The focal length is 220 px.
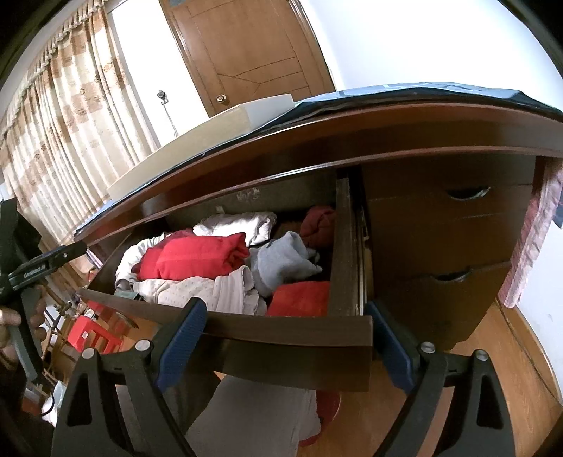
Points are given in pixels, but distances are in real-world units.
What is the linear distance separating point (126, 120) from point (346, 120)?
5.312 ft

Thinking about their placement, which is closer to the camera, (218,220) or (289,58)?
(218,220)

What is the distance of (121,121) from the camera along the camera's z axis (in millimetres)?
1006

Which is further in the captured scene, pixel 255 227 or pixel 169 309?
pixel 255 227

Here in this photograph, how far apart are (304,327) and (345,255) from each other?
0.188 ft

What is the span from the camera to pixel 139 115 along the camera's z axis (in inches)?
42.72

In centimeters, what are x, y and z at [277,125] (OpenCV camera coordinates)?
(-0.6, -10.5, 17.5)

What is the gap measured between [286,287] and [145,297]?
174 millimetres

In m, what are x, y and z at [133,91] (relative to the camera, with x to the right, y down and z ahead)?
(-1.086, -1.092, 0.988)

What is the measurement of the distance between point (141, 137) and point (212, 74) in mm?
661

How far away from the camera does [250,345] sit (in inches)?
3.79

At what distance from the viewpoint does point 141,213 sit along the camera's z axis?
0.293 meters

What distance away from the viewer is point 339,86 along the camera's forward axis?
1232 mm

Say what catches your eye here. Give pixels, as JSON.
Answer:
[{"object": "wood floor", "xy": [493, 355]}]

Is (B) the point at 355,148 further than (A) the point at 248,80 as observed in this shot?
No

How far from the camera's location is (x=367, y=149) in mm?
149

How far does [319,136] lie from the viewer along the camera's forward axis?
152 mm

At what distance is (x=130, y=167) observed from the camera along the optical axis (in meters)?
1.255
